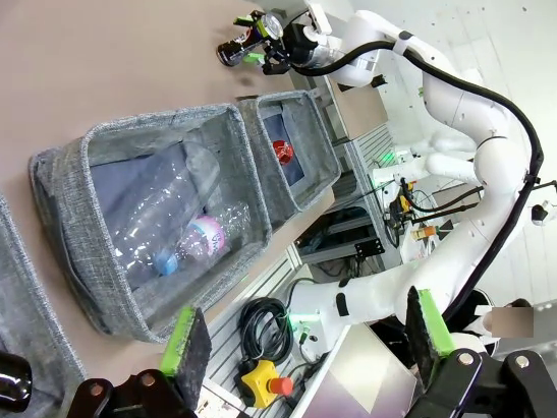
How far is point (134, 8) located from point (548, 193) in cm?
245.1

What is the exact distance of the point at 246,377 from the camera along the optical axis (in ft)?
2.272

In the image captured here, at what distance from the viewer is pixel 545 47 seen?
92.83 inches

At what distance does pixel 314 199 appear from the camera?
72.1cm

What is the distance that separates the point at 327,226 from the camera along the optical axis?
8.031ft

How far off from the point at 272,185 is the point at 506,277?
356.1cm

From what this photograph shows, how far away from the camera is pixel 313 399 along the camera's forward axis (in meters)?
0.820

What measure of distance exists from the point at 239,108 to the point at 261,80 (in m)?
0.228

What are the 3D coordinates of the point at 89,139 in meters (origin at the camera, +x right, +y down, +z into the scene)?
(-0.163, -0.059, 0.287)

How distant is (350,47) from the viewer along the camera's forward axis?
766mm

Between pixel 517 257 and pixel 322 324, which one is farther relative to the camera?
pixel 517 257

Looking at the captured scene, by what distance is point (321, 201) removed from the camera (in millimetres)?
939

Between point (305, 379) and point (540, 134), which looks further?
point (540, 134)

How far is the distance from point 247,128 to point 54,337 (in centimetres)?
45.9

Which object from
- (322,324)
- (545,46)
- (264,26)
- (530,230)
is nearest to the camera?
(264,26)

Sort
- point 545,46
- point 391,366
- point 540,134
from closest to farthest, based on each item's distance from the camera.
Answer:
1. point 391,366
2. point 545,46
3. point 540,134

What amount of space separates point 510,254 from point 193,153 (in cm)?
358.1

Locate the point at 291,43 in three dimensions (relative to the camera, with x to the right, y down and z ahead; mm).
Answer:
(26, -347, 721)

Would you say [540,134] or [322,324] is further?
[540,134]

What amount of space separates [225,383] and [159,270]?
35.9 centimetres

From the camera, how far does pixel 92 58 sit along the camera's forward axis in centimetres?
43.8

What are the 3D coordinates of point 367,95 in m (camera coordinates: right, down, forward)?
(0.587, -0.761, 2.339)

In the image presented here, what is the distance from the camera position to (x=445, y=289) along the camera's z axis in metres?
0.657
